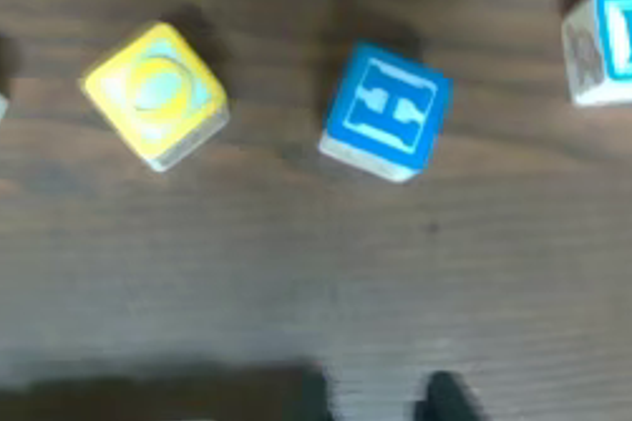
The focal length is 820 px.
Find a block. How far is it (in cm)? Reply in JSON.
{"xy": [152, 89], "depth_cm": 23.1}
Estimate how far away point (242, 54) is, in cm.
26.7
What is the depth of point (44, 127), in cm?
25.4
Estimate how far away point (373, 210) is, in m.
0.264
